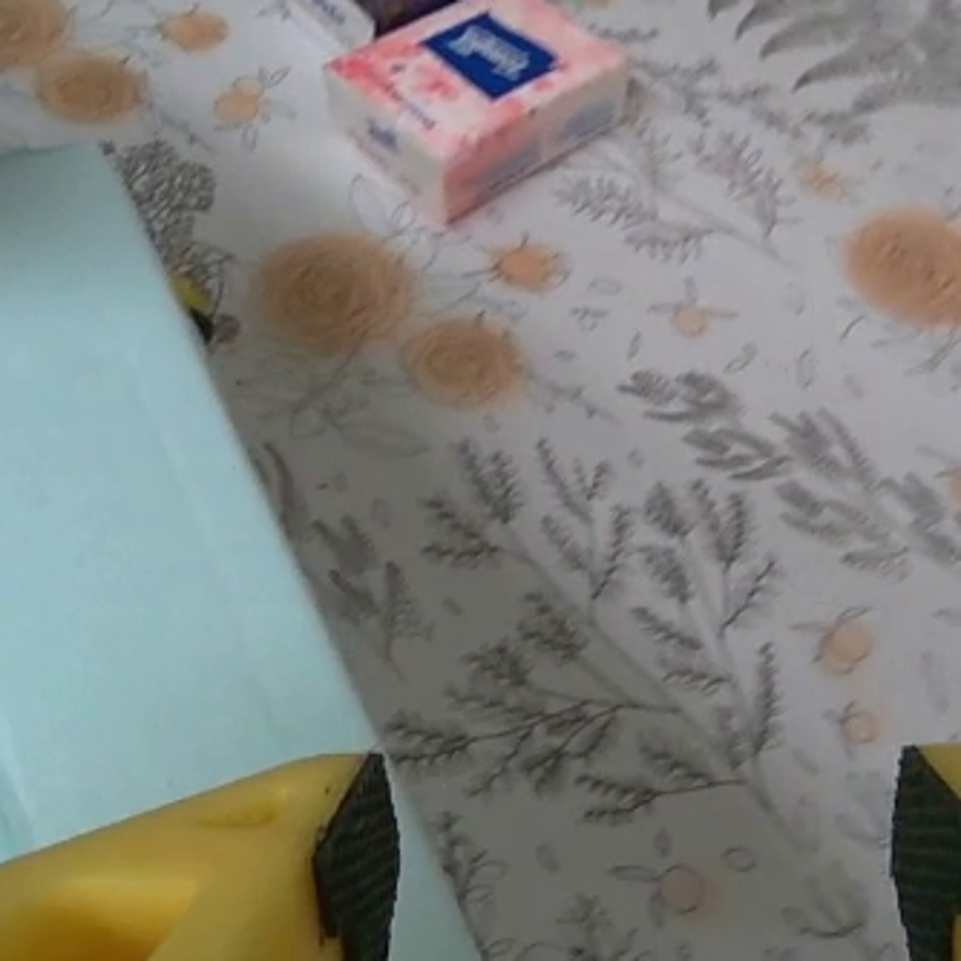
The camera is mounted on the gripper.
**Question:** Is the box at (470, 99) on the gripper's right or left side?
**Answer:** Left.

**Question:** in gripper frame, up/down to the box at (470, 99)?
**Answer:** Up by 0.9 cm.

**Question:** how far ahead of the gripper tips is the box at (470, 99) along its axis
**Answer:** Approx. 24.6 cm.

